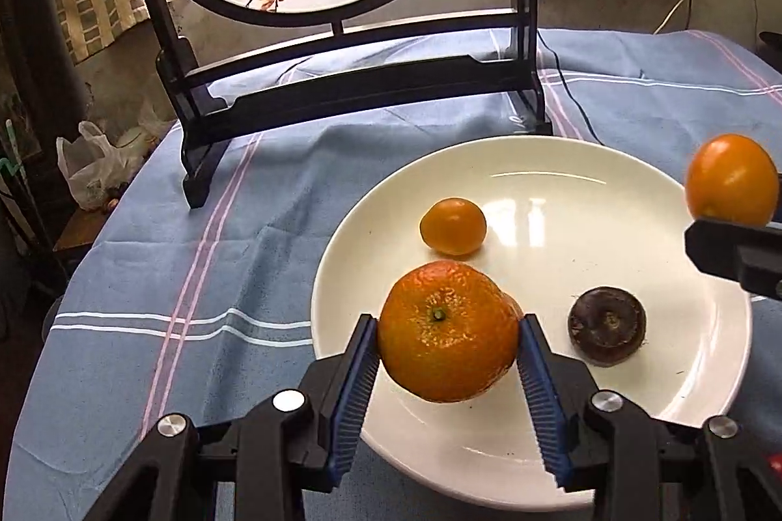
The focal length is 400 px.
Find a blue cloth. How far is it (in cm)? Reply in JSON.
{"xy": [191, 267], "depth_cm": 27.6}
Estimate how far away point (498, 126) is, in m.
0.380
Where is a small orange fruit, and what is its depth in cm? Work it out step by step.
Location: (453, 225)
Edge pixels: (432, 206), (478, 251)
Size in pixels = √((478 - 432)² + (251 - 206)²) = 64 px
True size ≈ 4.0 cm
Depth = focal length · true size / size in pixels = 400 · 4.0 / 64 = 25.0 cm
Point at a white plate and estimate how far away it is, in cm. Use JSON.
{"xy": [698, 366], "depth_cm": 17.8}
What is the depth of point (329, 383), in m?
0.086
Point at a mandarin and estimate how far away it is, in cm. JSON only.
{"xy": [450, 331], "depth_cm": 10.4}
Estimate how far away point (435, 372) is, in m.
0.101
